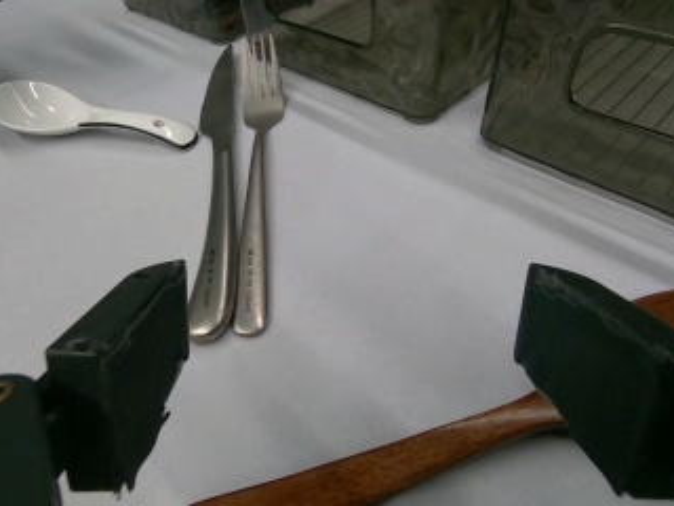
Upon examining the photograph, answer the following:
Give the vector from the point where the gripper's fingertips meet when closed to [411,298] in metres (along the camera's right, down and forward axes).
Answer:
(0.025, 0.009, 0.051)

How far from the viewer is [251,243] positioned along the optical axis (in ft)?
0.609

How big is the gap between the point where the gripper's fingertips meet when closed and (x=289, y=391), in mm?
51

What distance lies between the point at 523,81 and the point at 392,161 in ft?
0.205

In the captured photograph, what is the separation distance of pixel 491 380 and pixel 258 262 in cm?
9.3

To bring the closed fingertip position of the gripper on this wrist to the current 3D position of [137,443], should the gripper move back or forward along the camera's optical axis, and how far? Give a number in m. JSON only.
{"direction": "back", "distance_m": 0.043}

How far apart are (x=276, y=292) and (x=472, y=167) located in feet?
0.348

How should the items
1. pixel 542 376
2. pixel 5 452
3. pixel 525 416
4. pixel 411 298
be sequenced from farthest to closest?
1. pixel 411 298
2. pixel 525 416
3. pixel 542 376
4. pixel 5 452

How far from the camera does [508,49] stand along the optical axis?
0.611 feet

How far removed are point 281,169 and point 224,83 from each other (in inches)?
3.80

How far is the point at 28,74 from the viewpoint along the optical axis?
327mm

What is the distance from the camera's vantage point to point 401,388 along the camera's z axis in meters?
0.142

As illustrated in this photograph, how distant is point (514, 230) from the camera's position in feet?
0.598

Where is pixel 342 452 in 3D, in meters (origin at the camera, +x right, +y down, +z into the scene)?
(0.001, 0.056, 0.130)

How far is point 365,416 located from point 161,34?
1.115 ft

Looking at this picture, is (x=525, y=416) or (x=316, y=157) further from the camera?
(x=316, y=157)

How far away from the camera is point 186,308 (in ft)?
0.293

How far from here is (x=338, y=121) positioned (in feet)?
0.805

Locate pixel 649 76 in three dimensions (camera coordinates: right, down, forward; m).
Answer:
(0.155, -0.087, 0.236)

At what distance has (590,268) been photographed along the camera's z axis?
0.548 ft

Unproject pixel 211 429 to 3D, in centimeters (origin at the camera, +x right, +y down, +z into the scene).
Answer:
(-3.8, 5.4, 13.7)

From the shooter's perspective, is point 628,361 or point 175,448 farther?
point 175,448

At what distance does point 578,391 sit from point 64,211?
22.3cm

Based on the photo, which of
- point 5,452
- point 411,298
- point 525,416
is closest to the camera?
point 5,452

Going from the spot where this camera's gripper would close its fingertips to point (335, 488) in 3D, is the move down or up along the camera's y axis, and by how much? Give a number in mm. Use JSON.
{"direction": "down", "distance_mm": 55}

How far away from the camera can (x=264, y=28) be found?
0.278 m

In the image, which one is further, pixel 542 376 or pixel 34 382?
pixel 542 376
